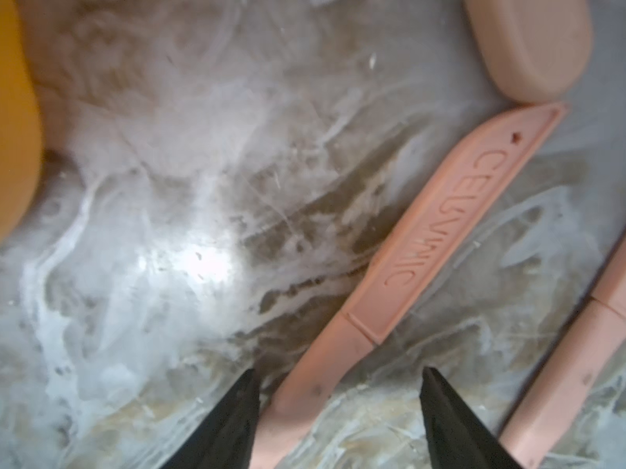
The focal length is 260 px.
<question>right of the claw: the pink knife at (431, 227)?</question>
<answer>Yes</answer>
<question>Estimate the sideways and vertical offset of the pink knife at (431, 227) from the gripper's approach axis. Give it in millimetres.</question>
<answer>26 millimetres right, 54 millimetres up</answer>
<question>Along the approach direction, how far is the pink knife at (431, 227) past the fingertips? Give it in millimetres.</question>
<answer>9 millimetres</answer>
